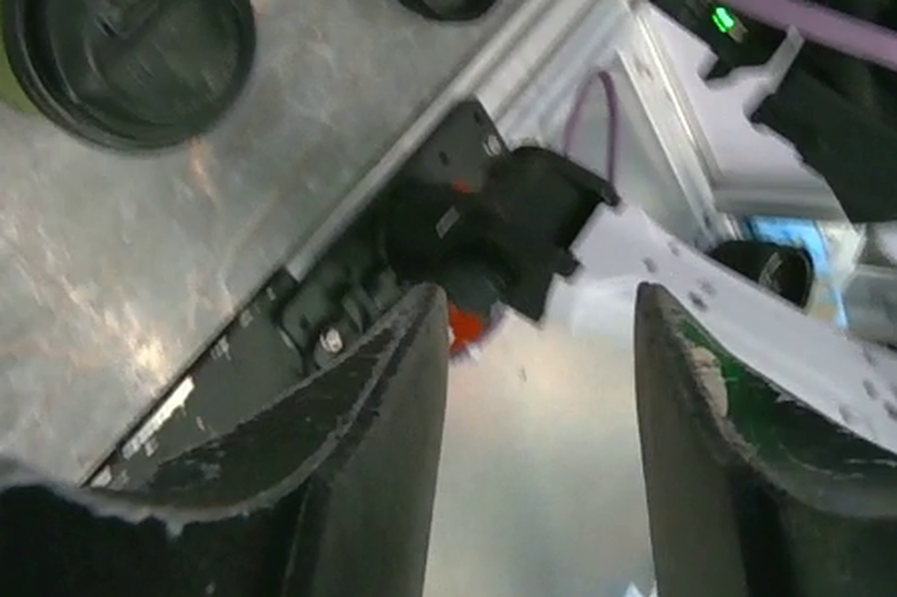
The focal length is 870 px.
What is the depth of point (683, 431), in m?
0.091
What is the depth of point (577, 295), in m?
0.435
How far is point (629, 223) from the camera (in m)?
0.451
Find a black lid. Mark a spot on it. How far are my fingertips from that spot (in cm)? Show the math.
Where the fingertips would meet: at (537, 303), depth ≈ 14.9 cm
Black lid: at (131, 33), depth ≈ 30.3 cm
Forward = object depth − fingertip depth = 30.3 − 14.9 = 15.4 cm
Right of the fingertips ≈ -14.5 cm
Down from the fingertips ≈ -7.6 cm
Straight-line distance = √(forward² + right² + down²) = √(15.4² + (-14.5)² + (-7.6)²) = 22.5 cm
